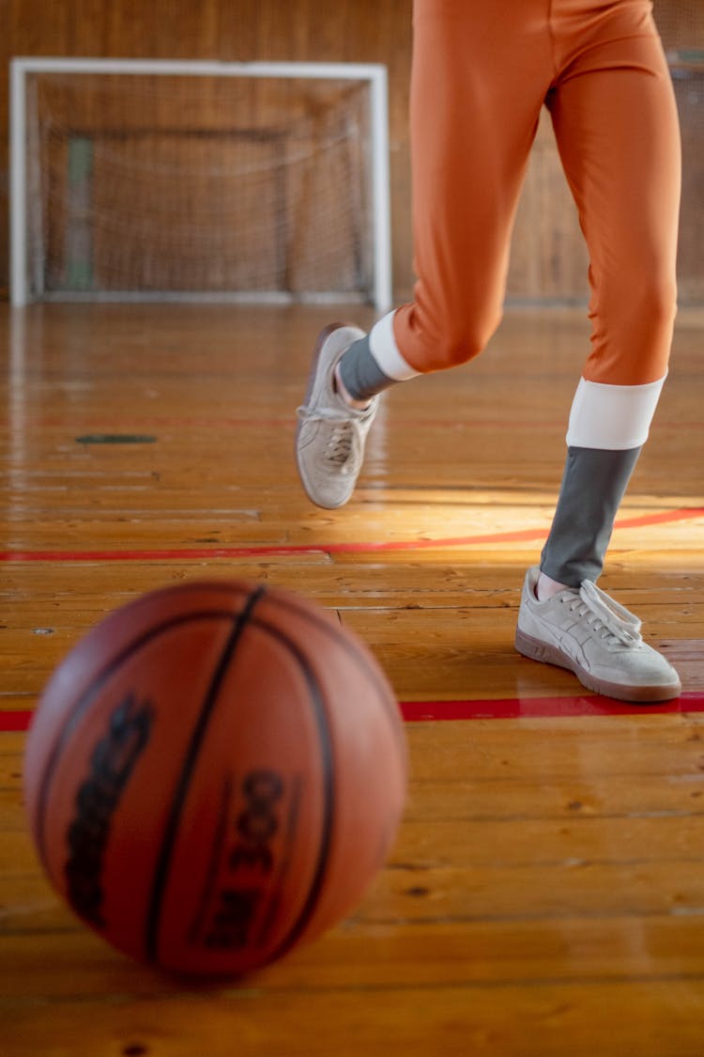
1. Tell me the width of the white sneaker at pixel 331,425 in the real world. Measure in meters. No need to be exact.
0.1 meters
2. Let me know the depth of the grey sock at pixel 586,513. Measure in meters. No need to be exact.
2.2 meters
3. Work out how long the white sneaker at pixel 331,425 is. Measure in meters. No need to be exact.
0.3 meters
